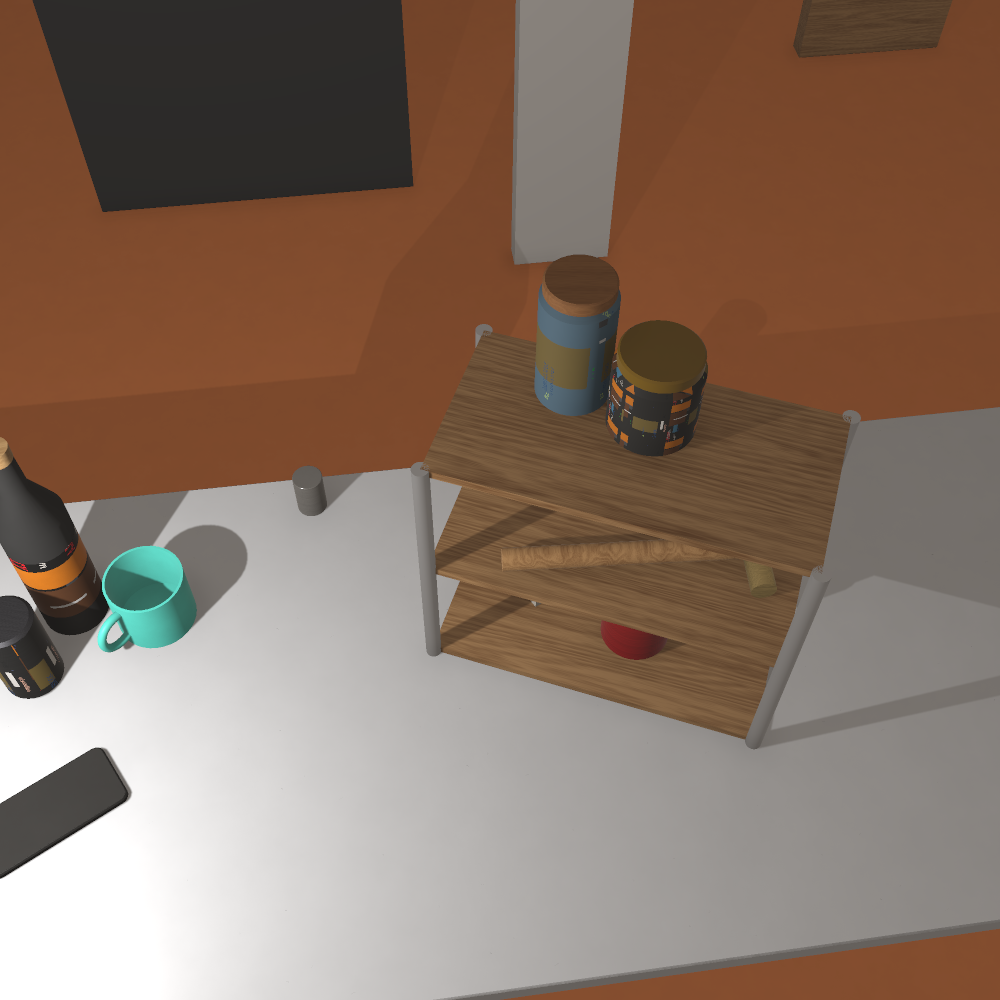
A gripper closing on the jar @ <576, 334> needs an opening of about 0.2 ft.
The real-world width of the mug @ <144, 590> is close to 0.3 ft.
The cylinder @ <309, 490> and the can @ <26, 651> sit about 1.2 ft from each other.
